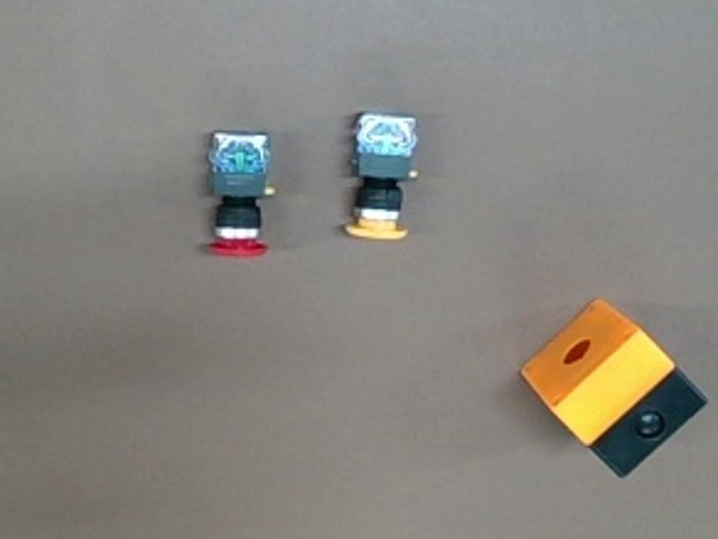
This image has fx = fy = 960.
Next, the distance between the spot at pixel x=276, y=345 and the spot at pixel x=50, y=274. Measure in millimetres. Approximately 155 millimeters.
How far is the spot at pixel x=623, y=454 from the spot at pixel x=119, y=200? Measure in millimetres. Around 349 millimeters.
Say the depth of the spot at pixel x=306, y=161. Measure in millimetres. Around 606 millimeters.
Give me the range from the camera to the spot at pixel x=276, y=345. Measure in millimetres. Roughly 631 millimeters from the viewpoint.
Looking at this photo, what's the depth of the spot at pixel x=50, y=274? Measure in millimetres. Its depth is about 605 millimeters.
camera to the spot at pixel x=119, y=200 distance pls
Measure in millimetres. I'd estimate 600 millimeters.
